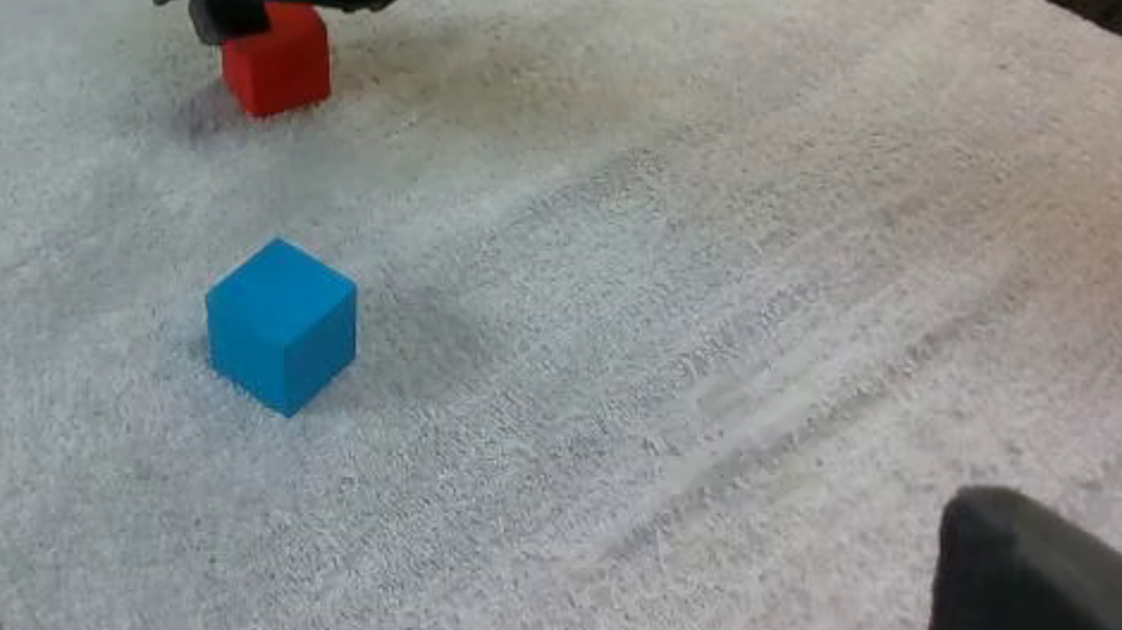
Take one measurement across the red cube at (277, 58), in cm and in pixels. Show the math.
Actual size ~ 4.8 cm
Opposite edges: (222, 63), (329, 55)
Apparent size = sqrt((329 - 222)**2 + (63 - 55)**2) = 107 px
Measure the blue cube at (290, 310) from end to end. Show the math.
Actual size ~ 5.4 cm
Opposite edges: (240, 386), (321, 265)
Apparent size = sqrt((321 - 240)**2 + (386 - 265)**2) = 146 px
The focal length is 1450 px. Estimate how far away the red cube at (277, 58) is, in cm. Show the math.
Distance = focal length * actual size / apparent size = 1450 * 4.8 / 107 = 65.0 cm
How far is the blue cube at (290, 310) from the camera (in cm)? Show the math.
Distance = focal length * actual size / apparent size = 1450 * 5.4 / 146 = 53.6 cm
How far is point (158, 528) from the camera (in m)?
0.488
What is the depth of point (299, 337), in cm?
49.8
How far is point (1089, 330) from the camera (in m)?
0.560
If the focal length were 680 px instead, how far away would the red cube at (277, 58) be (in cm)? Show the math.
Distance = focal length * actual size / apparent size = 680 * 4.8 / 107 = 30.5 cm
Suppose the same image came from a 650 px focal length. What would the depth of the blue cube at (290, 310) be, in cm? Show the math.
Distance = focal length * actual size / apparent size = 650 * 5.4 / 146 = 24.0 cm
